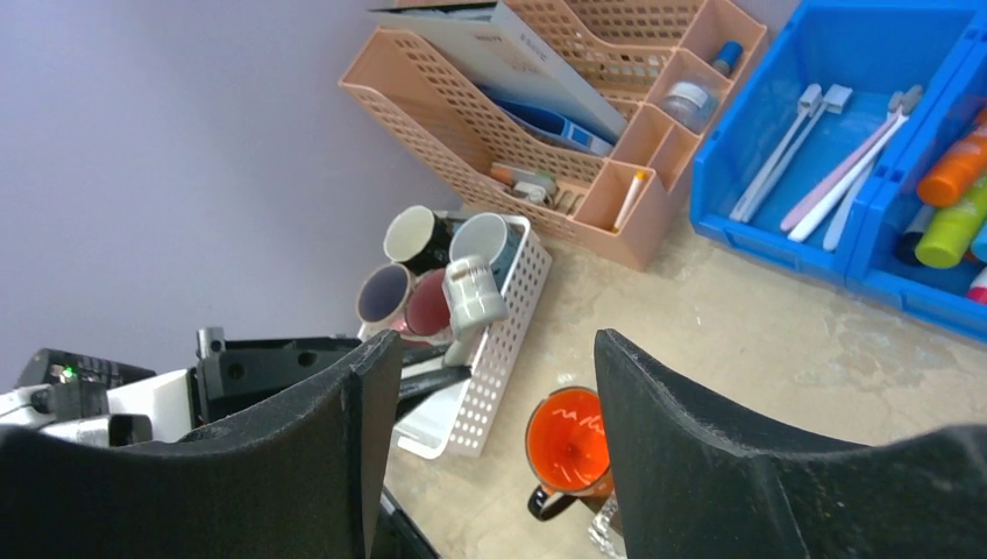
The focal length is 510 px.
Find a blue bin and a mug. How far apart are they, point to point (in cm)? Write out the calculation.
Blue bin: pixel (875, 46), depth ≈ 47.7 cm
Mug: pixel (419, 232), depth ≈ 66.0 cm
Difference across the image ≈ 49.1 cm
Depth difference = 66.0 - 47.7 = 18.3 cm
Straight-line distance = √(difference across the image² + depth difference²) = √(49.1² + 18.3²) = 52.4 cm
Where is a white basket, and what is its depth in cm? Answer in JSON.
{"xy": [454, 425], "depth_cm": 54.3}
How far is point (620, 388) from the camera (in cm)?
11.5
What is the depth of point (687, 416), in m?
0.082
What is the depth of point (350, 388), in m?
0.100
